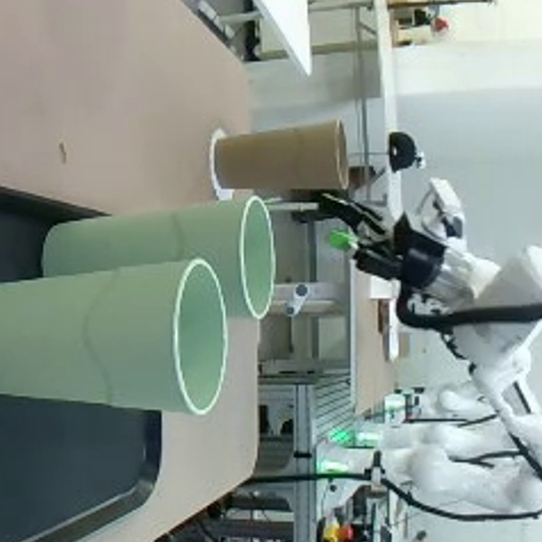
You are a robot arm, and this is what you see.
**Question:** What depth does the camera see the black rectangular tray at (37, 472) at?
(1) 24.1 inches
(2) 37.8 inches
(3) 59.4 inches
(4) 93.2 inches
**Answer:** 1

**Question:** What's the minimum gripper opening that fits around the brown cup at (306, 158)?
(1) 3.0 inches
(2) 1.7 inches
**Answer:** 1

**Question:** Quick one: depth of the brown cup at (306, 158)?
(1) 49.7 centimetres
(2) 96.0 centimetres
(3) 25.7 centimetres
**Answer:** 2

